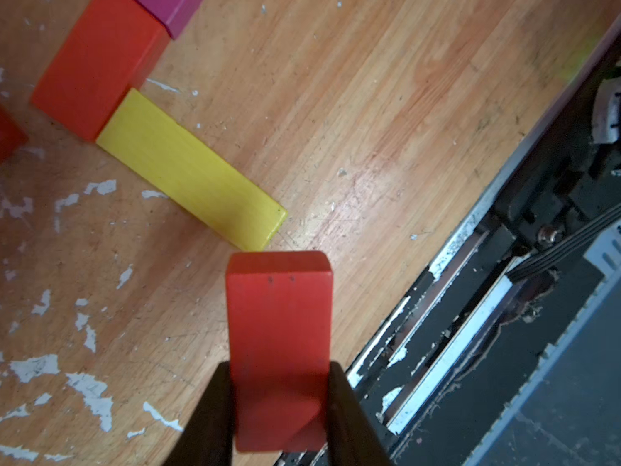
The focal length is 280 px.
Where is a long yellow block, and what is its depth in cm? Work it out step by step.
Position in the image: (156, 147)
Edges: (174, 200), (211, 150)
Apparent span = √((211 − 174)² + (200 − 150)²) = 62 px
Real span ≈ 2.8 cm
Depth = focal length × real span ÷ apparent span = 280 × 2.8 ÷ 62 = 12.6 cm
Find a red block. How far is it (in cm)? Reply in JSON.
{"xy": [278, 284], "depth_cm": 7.5}
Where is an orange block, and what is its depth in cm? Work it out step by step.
Position in the image: (118, 40)
Edges: (63, 124), (140, 5)
Apparent span = √((140 − 63)² + (124 − 5)²) = 142 px
Real span ≈ 5.8 cm
Depth = focal length × real span ÷ apparent span = 280 × 5.8 ÷ 142 = 11.4 cm
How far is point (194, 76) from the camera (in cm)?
13.7
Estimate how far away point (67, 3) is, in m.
0.126
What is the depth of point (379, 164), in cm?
15.8
